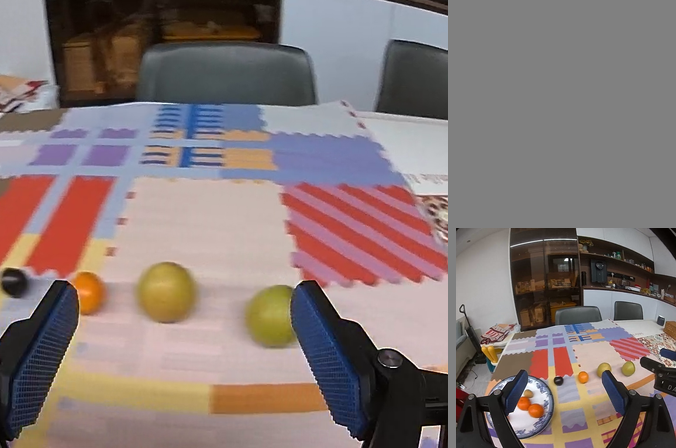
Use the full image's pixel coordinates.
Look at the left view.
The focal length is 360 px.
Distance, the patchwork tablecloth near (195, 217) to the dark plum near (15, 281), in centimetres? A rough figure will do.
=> The actual distance between the patchwork tablecloth near (195, 217) and the dark plum near (15, 281) is close to 21 centimetres.
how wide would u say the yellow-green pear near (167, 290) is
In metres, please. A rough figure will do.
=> The physical width of the yellow-green pear near (167, 290) comes out to 0.05 metres.
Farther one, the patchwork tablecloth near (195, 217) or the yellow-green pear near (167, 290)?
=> Given the patchwork tablecloth near (195, 217) and the yellow-green pear near (167, 290), the farther one from the lens is the patchwork tablecloth.
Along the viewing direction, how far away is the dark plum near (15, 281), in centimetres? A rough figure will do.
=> The dark plum near (15, 281) is at a depth of 30 centimetres.
